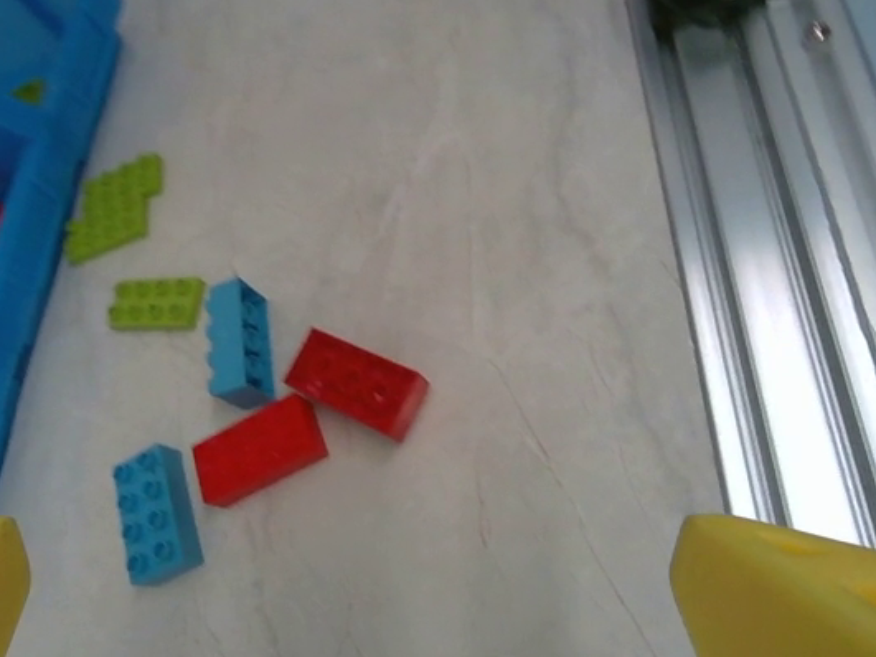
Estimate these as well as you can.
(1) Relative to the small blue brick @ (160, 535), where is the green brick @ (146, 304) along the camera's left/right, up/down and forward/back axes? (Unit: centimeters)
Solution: Left 3 cm, then up 11 cm, then forward 8 cm.
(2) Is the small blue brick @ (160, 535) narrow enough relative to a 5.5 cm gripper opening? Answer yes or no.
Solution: Yes.
